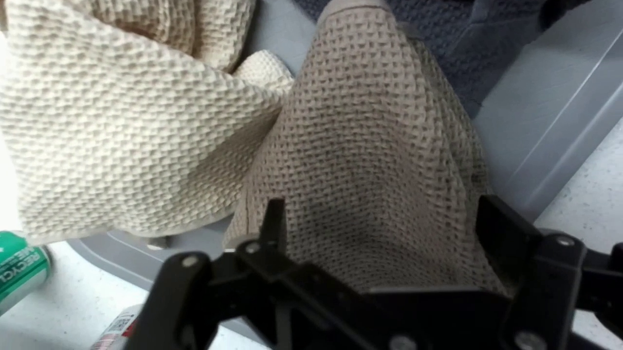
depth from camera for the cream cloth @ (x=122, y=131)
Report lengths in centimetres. 15.6
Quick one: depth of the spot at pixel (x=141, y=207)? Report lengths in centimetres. 17.6
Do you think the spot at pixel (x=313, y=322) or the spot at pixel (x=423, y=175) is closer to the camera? spot at pixel (x=313, y=322)
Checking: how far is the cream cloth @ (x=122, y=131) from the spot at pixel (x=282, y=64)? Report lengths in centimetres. 9.8
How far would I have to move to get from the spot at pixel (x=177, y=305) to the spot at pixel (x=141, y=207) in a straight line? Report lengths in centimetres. 10.3
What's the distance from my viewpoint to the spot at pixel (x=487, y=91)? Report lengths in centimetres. 20.6
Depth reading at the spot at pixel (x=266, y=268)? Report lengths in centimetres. 10.0
